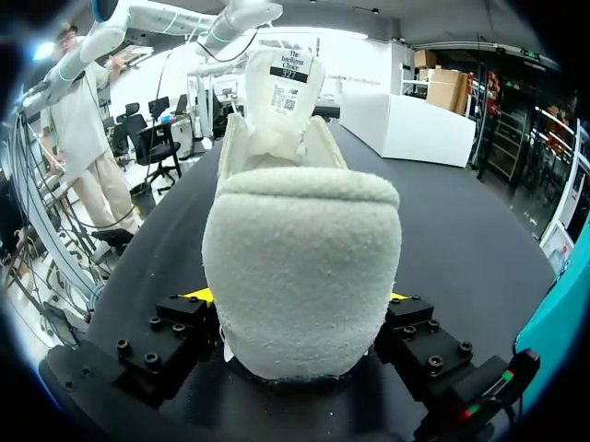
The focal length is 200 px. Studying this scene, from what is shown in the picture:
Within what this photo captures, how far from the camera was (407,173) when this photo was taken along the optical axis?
1.056 feet

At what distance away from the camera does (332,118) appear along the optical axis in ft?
4.669

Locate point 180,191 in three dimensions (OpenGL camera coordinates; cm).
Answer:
(-18.6, 4.2, -27.2)

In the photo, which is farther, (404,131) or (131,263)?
(404,131)

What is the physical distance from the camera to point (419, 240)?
7.18 inches

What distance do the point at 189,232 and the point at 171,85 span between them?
511.9 centimetres

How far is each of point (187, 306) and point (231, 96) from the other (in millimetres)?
4802

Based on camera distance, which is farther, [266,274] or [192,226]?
[192,226]

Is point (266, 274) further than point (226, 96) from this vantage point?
No

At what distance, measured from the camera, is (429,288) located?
134 millimetres

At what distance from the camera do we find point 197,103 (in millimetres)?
1638

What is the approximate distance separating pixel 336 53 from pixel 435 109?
4209mm

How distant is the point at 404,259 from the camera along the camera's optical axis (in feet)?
0.538

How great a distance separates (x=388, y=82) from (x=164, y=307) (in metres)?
5.038

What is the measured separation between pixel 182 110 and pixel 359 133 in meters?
2.030

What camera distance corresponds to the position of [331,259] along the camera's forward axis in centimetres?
4.8

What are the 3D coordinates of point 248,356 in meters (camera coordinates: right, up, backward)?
(-0.019, -0.055, -0.061)

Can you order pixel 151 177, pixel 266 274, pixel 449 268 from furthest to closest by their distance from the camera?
pixel 151 177 > pixel 449 268 > pixel 266 274

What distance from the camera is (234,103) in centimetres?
361.3

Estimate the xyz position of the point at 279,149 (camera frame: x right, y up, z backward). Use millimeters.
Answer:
(-14, 58, -159)

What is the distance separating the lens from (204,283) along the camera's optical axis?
0.144 metres

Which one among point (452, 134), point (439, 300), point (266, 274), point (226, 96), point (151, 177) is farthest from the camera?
point (226, 96)

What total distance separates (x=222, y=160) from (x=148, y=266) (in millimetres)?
149
